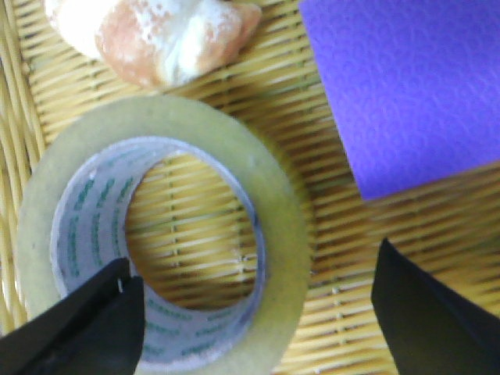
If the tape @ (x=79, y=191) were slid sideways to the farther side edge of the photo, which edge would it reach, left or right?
right

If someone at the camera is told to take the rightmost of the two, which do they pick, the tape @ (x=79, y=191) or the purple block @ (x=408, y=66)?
the purple block

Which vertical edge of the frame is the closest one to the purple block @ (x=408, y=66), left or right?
right

